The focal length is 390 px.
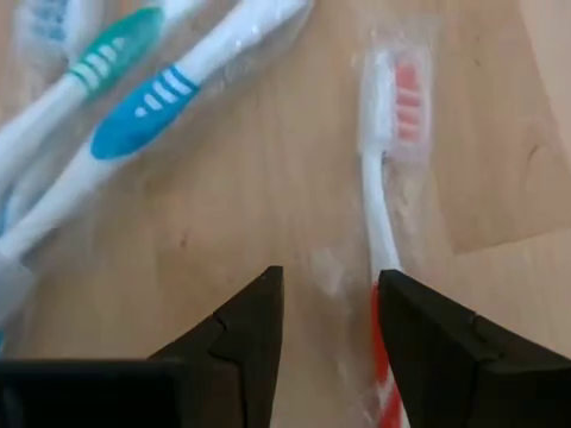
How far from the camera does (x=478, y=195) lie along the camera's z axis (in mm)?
127

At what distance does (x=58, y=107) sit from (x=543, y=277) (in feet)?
0.52

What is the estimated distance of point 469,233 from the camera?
125 millimetres

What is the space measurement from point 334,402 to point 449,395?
59 millimetres

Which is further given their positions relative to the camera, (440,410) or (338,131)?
(338,131)

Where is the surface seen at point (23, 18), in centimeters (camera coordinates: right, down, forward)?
(-8.1, -6.1, 12.0)

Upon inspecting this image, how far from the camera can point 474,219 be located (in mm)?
126

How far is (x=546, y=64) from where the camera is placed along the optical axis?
0.441 ft

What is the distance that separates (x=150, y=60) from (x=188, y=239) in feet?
0.19

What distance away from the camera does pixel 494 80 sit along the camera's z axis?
0.13 metres

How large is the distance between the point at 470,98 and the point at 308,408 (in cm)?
11.6

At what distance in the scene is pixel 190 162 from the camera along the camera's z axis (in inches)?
4.85

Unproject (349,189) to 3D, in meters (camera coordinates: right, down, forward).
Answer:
(0.021, -0.008, 0.124)

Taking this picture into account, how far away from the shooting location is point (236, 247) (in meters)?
0.12

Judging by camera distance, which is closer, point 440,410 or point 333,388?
point 440,410

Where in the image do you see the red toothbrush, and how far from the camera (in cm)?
(377, 205), 12.1 cm

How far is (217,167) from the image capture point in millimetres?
123

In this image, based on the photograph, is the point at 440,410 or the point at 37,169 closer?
the point at 440,410
